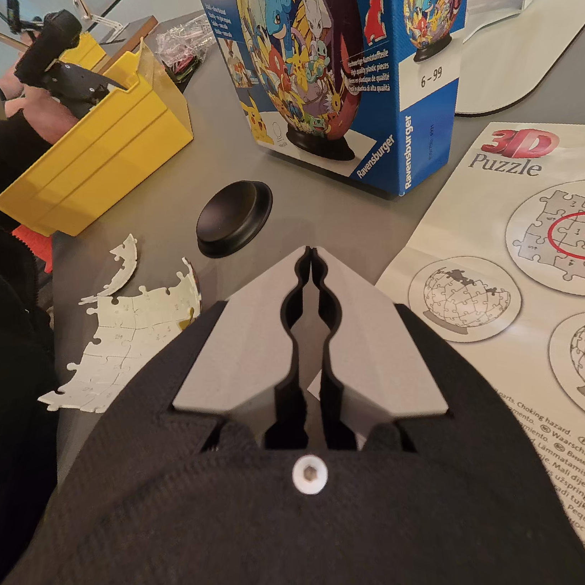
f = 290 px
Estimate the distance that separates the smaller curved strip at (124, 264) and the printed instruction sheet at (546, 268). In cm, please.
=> Around 38.6cm
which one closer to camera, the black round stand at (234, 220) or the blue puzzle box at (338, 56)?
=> The blue puzzle box
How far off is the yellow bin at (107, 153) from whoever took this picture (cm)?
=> Around 40.9cm
